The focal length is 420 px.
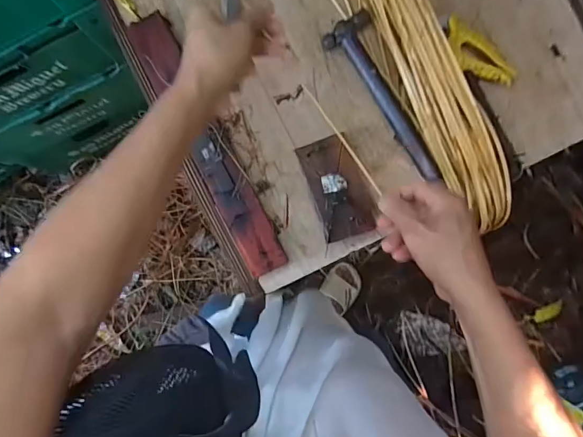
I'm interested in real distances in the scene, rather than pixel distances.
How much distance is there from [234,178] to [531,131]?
0.353m

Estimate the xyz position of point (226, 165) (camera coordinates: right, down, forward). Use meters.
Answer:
(-0.082, -0.064, 0.518)

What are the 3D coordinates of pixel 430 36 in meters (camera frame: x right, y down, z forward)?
(0.142, -0.189, 0.476)

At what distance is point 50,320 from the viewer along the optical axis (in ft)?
0.771

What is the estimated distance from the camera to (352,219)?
1.707ft

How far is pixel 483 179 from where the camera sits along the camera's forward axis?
1.638ft

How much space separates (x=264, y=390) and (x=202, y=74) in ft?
0.857

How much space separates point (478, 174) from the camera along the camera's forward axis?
49.7cm

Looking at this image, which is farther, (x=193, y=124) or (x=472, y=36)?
(x=472, y=36)

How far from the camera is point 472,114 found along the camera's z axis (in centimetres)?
47.5

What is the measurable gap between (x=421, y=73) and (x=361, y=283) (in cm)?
88.6

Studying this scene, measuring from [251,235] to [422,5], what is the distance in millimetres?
310

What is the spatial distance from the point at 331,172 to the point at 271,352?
241 millimetres

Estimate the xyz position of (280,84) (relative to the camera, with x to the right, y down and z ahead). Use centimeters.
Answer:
(-1.7, -16.5, 54.0)

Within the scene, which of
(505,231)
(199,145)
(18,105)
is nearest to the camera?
(199,145)

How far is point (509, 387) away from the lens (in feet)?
1.124

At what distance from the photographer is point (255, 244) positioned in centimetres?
52.1

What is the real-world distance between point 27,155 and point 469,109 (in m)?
0.987

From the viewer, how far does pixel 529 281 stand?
1.277 metres

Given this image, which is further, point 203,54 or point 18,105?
point 18,105

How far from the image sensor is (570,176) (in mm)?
1236

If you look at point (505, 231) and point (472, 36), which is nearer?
point (472, 36)

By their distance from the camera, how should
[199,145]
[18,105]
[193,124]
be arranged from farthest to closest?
[18,105] > [199,145] > [193,124]
